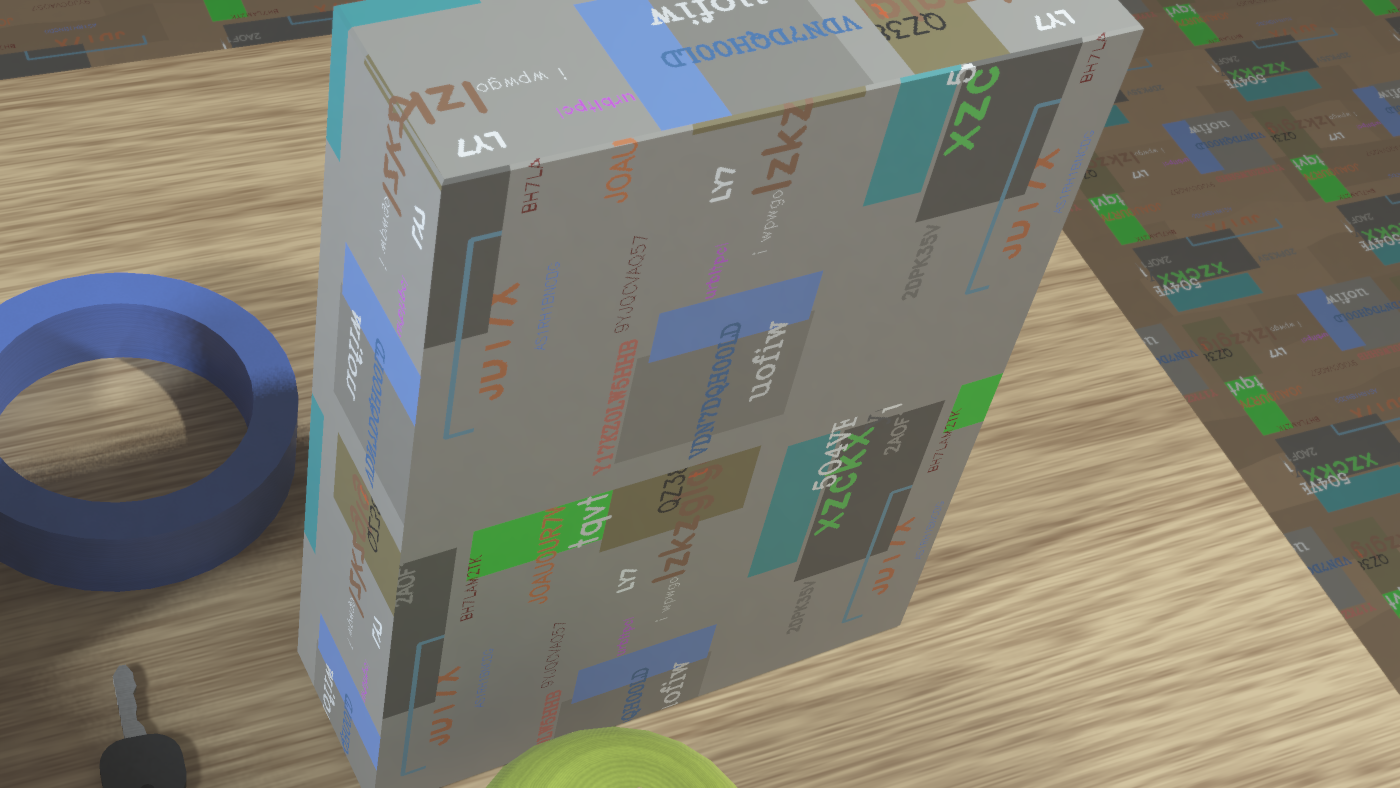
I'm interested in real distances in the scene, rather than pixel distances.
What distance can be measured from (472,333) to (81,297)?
24.4 cm

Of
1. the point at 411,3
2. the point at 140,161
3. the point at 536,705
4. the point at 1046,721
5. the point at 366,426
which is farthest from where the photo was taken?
the point at 140,161

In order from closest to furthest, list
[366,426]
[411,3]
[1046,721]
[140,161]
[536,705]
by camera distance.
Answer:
[411,3] < [366,426] < [536,705] < [1046,721] < [140,161]

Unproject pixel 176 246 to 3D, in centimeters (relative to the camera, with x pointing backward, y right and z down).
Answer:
(-69.3, -16.9, -4.8)

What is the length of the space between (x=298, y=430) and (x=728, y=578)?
159 millimetres

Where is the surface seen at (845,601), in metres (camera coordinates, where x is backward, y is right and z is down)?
(-0.611, 0.041, 0.059)

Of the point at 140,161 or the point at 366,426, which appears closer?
the point at 366,426

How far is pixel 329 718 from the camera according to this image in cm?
58.4

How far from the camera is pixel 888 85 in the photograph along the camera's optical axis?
445mm

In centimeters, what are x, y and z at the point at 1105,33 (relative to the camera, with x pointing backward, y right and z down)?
(-46.9, 8.9, -7.9)

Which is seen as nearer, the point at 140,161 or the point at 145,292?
the point at 145,292

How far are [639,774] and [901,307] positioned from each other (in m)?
0.127

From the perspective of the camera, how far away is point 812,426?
0.531m

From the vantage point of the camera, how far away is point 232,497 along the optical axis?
600mm

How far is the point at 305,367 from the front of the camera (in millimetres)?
668

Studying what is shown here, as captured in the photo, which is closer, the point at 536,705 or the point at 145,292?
the point at 536,705

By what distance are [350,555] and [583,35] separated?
0.507 feet

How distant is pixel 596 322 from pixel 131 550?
197mm

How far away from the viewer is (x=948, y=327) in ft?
1.730

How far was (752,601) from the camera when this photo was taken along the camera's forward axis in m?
0.584

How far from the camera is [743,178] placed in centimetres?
44.4

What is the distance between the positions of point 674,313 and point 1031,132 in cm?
9.1

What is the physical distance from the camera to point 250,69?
0.756m
